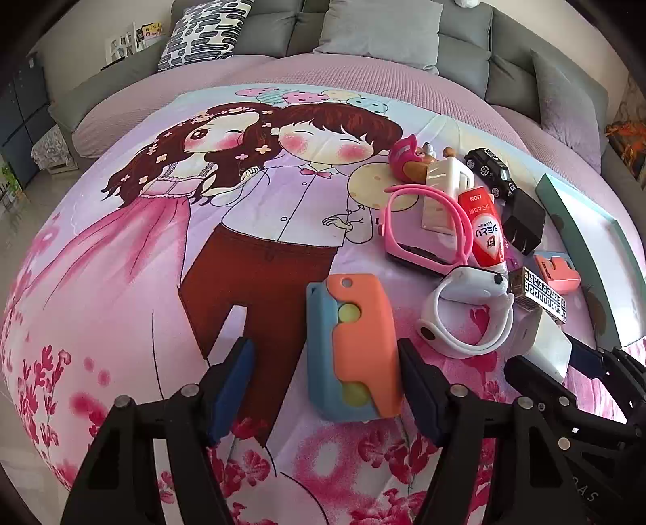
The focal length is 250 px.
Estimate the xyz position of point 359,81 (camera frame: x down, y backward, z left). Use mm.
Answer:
(-383, -368, -73)

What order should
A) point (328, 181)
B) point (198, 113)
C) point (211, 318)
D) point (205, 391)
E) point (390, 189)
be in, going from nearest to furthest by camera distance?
point (205, 391)
point (211, 318)
point (390, 189)
point (328, 181)
point (198, 113)

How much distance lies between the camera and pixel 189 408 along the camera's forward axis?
0.065 metres

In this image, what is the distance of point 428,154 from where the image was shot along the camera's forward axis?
6.71 inches

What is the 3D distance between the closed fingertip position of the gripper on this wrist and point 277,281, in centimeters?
4.1

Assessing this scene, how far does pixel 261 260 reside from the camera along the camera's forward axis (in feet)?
0.465

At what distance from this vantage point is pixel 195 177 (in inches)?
7.10

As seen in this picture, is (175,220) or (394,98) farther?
(394,98)

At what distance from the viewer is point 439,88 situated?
1.345 ft

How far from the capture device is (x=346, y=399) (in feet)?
0.304

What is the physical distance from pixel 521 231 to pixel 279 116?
267 mm

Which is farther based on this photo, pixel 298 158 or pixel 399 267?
pixel 298 158

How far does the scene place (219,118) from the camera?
22.7 cm

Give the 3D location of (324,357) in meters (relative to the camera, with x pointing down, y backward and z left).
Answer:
(0.033, -0.101, -0.001)

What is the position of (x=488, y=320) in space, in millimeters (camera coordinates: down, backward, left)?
(26, -129, -105)

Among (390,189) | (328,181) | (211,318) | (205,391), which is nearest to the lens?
(205,391)

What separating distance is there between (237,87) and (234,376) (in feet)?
1.444

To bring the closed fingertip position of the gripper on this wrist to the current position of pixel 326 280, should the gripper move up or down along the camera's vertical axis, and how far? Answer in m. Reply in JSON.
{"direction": "up", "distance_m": 0.034}

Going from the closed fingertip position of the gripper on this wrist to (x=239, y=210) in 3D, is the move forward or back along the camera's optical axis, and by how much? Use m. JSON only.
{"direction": "forward", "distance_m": 0.031}

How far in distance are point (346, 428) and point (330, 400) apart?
0.021m

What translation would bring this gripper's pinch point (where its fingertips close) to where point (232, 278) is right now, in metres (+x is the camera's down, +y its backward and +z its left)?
(-0.035, -0.004, 0.050)

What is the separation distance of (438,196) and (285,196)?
10.5 centimetres

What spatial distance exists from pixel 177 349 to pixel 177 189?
0.135 meters

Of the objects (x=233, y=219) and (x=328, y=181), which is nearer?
(x=233, y=219)

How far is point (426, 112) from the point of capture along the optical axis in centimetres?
28.8

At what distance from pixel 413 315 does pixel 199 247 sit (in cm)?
13.5

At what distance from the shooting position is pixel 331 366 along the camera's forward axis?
99 millimetres
